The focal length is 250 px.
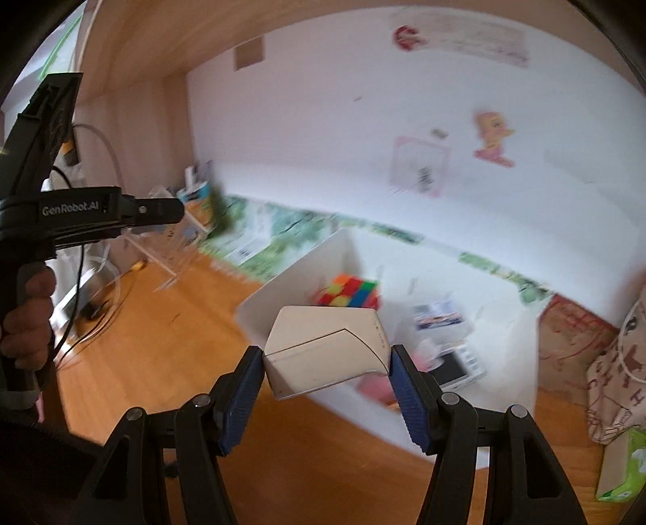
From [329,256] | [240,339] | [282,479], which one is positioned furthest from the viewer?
[329,256]

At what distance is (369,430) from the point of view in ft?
0.75

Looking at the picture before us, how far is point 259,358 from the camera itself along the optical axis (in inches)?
4.29

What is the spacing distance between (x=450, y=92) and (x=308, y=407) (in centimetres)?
40.1

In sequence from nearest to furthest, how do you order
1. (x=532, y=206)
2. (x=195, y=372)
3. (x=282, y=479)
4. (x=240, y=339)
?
1. (x=282, y=479)
2. (x=532, y=206)
3. (x=195, y=372)
4. (x=240, y=339)

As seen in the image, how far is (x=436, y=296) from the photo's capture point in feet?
1.20

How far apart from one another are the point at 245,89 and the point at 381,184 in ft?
1.04

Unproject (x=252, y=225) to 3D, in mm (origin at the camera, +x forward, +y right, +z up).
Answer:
(538, -169, 136)

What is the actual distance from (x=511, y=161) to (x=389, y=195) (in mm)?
178

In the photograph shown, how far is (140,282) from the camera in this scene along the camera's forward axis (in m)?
0.44

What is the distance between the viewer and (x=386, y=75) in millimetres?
225

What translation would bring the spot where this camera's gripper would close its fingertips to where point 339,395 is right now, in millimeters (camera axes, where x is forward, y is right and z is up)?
(74, 10, -60)

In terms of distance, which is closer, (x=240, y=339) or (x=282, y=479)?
(x=282, y=479)

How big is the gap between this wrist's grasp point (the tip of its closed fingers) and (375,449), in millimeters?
165

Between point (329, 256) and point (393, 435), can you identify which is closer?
point (393, 435)

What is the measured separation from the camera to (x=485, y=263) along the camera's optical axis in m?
0.29

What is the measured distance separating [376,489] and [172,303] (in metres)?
0.42

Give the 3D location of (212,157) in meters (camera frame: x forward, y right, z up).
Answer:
(0.490, -0.270, 0.302)

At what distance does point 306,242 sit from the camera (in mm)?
471

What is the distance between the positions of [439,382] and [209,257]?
0.49 m

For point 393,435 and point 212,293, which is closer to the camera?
point 393,435

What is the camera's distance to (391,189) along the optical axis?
0.32 metres

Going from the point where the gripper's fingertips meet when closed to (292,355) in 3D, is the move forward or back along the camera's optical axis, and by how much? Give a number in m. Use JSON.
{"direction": "back", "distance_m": 0.018}

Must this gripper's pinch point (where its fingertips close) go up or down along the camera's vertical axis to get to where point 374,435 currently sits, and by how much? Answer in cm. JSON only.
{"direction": "down", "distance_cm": 12.2}

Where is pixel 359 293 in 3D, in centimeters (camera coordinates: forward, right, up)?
(28.6, 3.7, -1.0)

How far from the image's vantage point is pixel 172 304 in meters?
0.39

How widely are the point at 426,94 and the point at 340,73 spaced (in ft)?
0.41
